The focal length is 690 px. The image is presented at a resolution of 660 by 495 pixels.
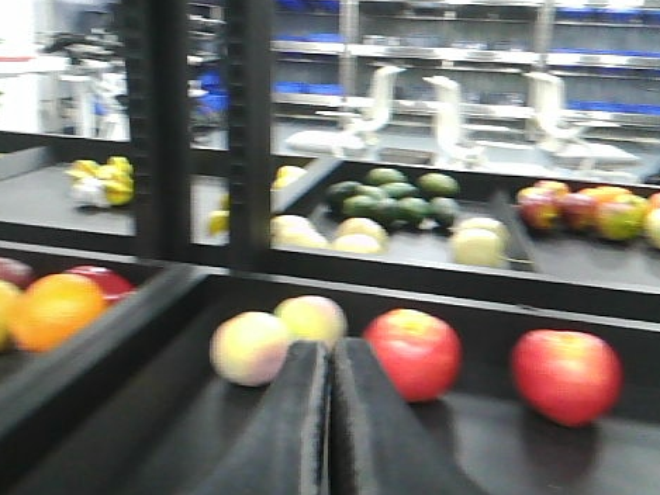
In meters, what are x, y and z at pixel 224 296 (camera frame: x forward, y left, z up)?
(0.868, 0.131, -0.061)

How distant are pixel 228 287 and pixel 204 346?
0.086 meters

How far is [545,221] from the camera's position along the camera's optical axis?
131.6 cm

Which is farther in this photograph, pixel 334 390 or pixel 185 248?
pixel 185 248

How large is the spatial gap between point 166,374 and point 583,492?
41.5 cm

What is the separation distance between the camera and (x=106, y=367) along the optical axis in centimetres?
65.3

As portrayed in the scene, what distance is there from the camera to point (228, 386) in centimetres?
73.3

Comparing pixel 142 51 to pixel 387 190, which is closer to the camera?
pixel 142 51

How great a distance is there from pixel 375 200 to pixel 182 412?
2.402 ft

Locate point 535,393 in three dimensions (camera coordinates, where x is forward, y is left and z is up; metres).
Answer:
(0.686, -0.199, -0.141)

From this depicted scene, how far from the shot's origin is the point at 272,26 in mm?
842

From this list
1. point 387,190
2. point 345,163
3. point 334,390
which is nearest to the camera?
point 334,390

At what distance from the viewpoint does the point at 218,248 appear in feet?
3.200

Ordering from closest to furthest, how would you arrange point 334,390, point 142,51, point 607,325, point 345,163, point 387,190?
point 334,390
point 607,325
point 142,51
point 387,190
point 345,163

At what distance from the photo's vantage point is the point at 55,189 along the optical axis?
1.523 meters

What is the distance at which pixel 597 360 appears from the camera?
0.672 meters

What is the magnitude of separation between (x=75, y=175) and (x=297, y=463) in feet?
4.938

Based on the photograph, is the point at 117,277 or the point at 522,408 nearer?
the point at 522,408

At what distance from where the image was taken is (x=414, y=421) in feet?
0.299

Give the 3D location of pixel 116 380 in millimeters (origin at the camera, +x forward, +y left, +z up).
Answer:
(670, 203, -126)

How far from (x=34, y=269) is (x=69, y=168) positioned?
0.889m

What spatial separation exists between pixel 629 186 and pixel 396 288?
78.2 centimetres

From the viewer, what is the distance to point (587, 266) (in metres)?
1.165
